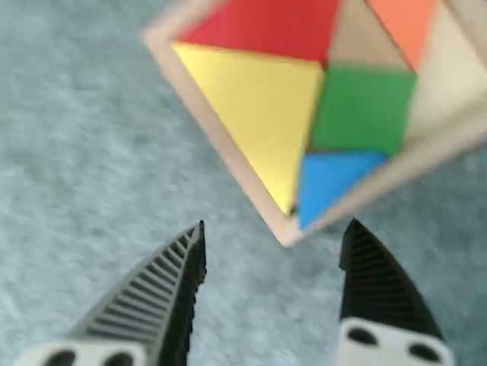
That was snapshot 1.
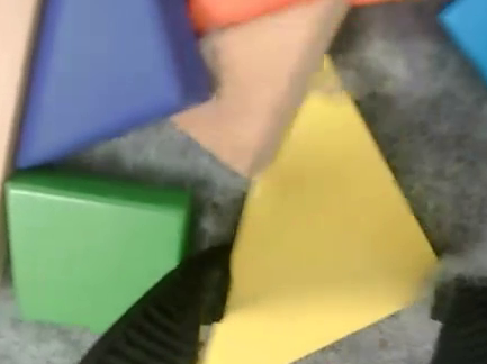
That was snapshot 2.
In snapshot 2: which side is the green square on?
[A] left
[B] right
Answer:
A
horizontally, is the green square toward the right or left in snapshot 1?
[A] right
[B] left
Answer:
A
